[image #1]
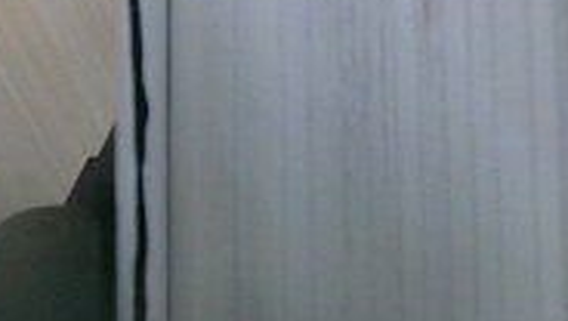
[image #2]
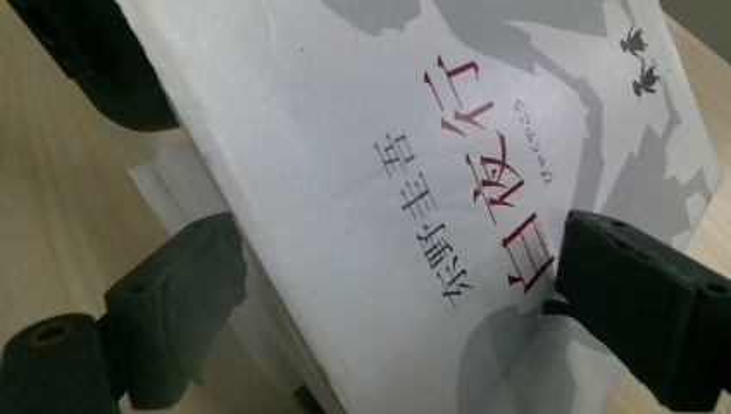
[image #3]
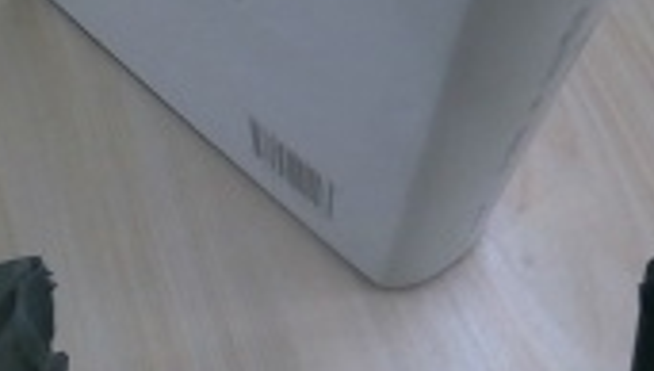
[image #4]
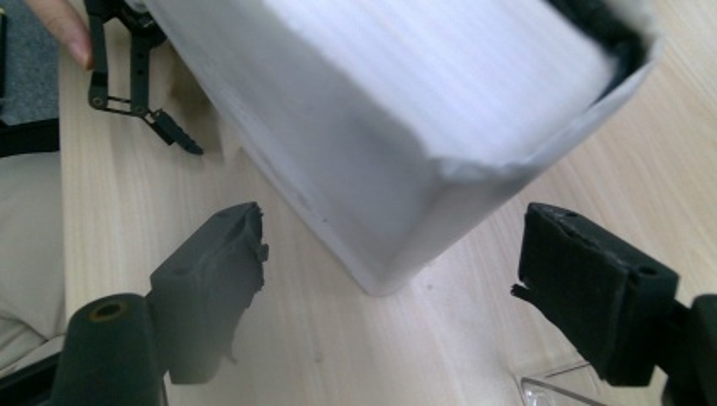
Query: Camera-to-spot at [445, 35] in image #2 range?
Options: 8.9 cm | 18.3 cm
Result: 8.9 cm
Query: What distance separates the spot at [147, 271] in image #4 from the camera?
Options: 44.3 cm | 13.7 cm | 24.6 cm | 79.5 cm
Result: 24.6 cm
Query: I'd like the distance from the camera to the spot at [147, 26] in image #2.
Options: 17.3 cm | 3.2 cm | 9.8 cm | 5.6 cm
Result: 5.6 cm
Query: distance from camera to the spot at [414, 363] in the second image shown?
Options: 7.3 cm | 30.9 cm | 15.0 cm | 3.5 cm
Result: 7.3 cm
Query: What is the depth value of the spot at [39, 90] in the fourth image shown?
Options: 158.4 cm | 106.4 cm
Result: 106.4 cm
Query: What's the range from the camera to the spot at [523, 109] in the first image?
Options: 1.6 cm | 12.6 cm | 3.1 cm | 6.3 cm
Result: 6.3 cm
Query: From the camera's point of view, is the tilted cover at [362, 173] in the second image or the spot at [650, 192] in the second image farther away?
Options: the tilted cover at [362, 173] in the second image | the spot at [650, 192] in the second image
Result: the spot at [650, 192] in the second image
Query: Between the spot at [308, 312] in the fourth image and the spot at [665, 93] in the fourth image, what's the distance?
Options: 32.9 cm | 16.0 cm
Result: 32.9 cm
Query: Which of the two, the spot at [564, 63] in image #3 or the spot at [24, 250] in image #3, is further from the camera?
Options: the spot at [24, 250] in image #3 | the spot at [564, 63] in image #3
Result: the spot at [24, 250] in image #3
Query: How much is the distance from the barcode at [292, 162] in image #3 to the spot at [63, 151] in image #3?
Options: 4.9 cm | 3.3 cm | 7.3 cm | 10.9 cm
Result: 7.3 cm
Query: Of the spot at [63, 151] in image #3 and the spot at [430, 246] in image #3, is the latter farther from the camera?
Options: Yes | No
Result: No
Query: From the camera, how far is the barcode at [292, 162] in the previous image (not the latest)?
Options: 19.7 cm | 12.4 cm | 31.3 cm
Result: 19.7 cm
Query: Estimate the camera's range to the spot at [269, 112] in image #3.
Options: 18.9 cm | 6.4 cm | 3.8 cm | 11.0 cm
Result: 18.9 cm
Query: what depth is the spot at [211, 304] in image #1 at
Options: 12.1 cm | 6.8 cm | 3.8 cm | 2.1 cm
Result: 6.8 cm
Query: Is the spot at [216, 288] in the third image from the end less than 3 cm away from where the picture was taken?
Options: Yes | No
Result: No
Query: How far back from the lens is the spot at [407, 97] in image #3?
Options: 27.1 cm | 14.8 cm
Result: 14.8 cm
